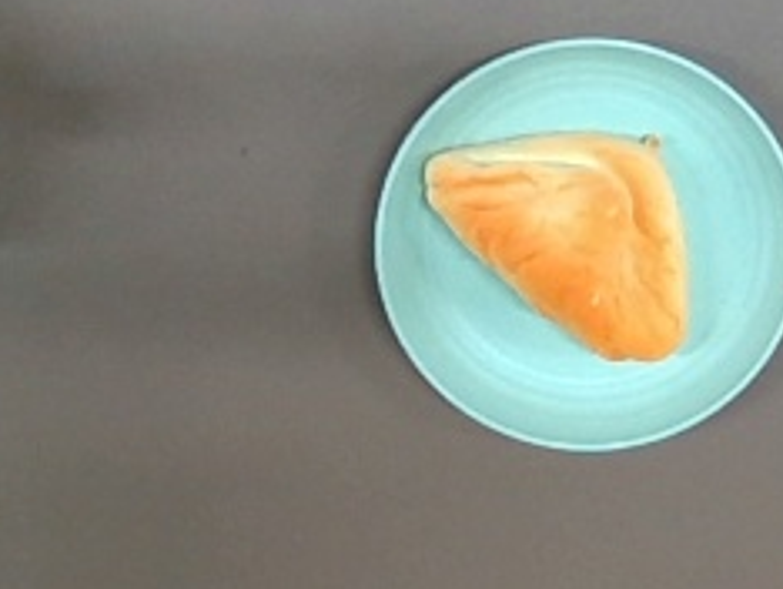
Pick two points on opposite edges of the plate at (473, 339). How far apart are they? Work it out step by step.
Actual span ≈ 19.9 cm
Edges: (590, 38), (590, 450)
Apparent span = 450 - 38 = 412 px
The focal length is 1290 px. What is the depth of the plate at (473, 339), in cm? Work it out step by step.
Depth = focal length · actual span / apparent span = 1290 · 19.9 / 412 = 62.3 cm
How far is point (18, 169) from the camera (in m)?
0.610
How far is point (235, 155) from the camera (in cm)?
60.9
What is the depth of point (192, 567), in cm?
65.6
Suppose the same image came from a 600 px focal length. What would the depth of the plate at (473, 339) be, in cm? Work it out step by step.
Depth = focal length · actual span / apparent span = 600 · 19.9 / 412 = 29.0 cm
